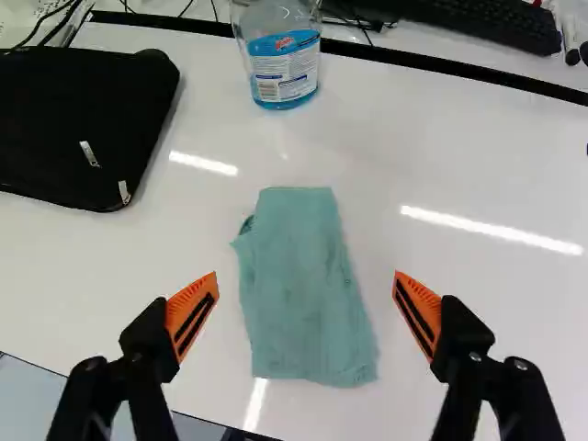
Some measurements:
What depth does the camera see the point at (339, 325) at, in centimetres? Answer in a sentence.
The picture puts the point at (339, 325) at a depth of 27.8 cm.
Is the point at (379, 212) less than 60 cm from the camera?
yes
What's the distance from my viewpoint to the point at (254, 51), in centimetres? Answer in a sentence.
The distance from the camera to the point at (254, 51) is 27.2 cm.
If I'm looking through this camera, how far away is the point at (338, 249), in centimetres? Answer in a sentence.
The point at (338, 249) lies at roughly 30.1 cm from the camera.
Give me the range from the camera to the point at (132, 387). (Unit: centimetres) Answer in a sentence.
The distance between the camera and the point at (132, 387) comes out to 9.0 cm.
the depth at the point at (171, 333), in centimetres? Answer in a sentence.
The point at (171, 333) lies at roughly 11.4 cm from the camera.
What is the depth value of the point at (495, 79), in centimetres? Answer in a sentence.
From the viewpoint of this photo, the point at (495, 79) is 38.0 cm away.
